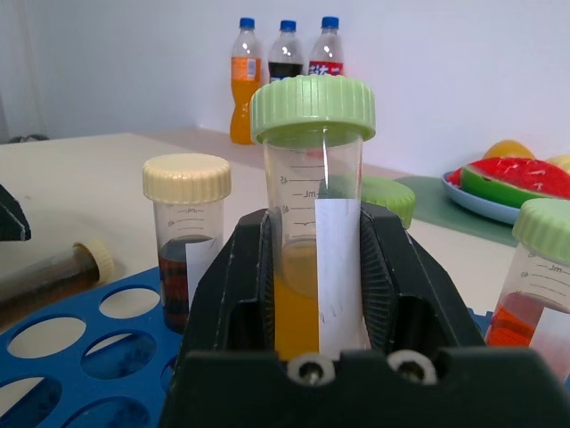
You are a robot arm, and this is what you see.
Is the point at (455, 353) less than 10 cm away from where the picture was taken? Write 1 for yes and 0 for no. 1
I want to know how far the point at (557, 76) is from the camera. Roughly is fine. The camera's distance to the point at (557, 76) comes out to 48 cm.
is the camera less than 20 cm away from the point at (366, 95)
Write 1 for yes and 0 for no. 1
How long would a straight line from the point at (455, 353) to the point at (541, 209) be? Roughly is fine. The direct distance between the point at (455, 353) and the point at (541, 209) works out to 9 cm.
Which has the lower depth value, the point at (541, 209) or the point at (289, 125)? Of the point at (541, 209) and the point at (289, 125), the shallower in depth is the point at (289, 125).
Of the point at (340, 193) and the point at (523, 344), which is a longer way from the camera? Seen from the camera, of the point at (340, 193) and the point at (523, 344) the further one is the point at (523, 344).
